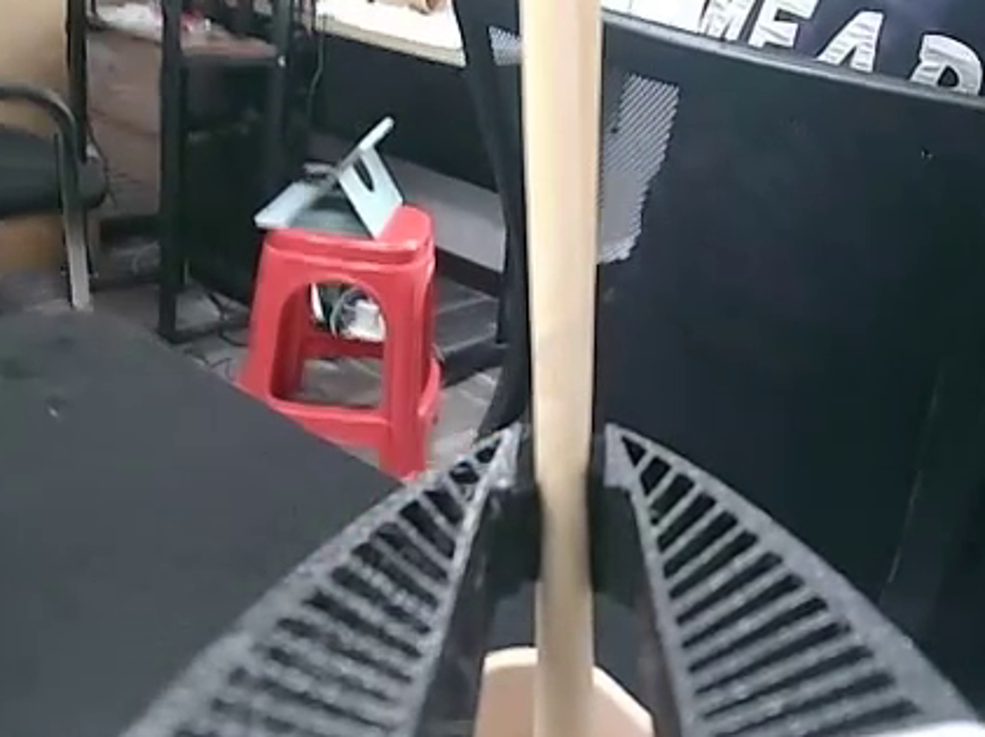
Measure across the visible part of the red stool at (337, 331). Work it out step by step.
Physical span ≈ 21.7 cm
Edges: (252, 319), (430, 345)
Apparent span = √((430 - 252)² + (345 - 319)²) = 180 px
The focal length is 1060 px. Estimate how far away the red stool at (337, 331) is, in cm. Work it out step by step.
Depth = focal length · physical span / apparent span = 1060 · 21.7 / 180 = 127.8 cm
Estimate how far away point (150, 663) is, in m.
0.348
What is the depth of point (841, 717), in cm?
8.4
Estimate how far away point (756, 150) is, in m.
0.592
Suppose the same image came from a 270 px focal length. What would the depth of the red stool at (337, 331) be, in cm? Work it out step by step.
Depth = focal length · physical span / apparent span = 270 · 21.7 / 180 = 32.5 cm
